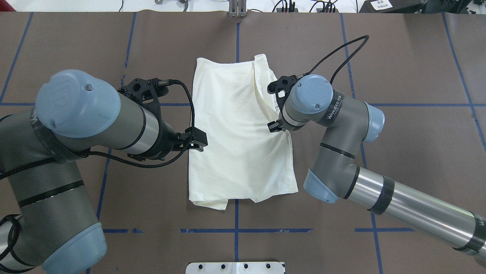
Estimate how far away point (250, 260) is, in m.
0.726
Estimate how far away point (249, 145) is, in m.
0.836
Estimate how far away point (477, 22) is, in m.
1.031
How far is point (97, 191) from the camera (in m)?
0.788
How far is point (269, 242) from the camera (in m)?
0.748
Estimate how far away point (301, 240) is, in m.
0.752
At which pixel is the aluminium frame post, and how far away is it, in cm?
(237, 8), 99.1 cm
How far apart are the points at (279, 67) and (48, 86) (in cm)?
76.5
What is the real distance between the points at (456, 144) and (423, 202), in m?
0.512
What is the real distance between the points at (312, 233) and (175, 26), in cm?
87.4
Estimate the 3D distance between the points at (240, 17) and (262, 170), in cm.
61.0
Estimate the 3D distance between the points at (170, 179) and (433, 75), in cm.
97.3
